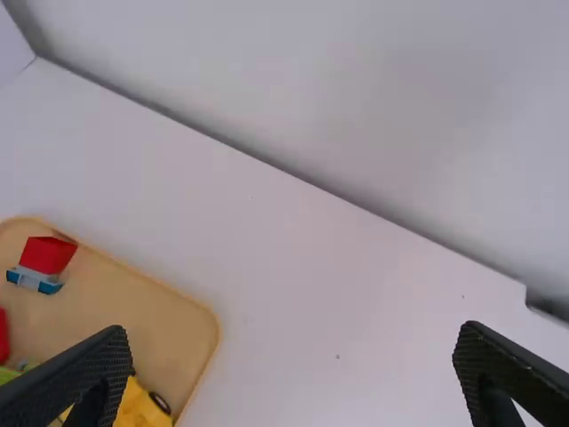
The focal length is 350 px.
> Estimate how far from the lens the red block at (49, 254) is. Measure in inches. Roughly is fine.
About 14in from the camera.
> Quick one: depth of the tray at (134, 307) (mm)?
It's about 359mm away.
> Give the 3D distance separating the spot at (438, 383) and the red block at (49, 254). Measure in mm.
Looks like 428mm.
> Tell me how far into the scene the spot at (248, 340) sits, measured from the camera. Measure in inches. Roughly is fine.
Somewhere near 14in.
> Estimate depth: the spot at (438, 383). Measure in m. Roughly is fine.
That's 0.37m.
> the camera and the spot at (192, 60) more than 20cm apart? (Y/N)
Y.
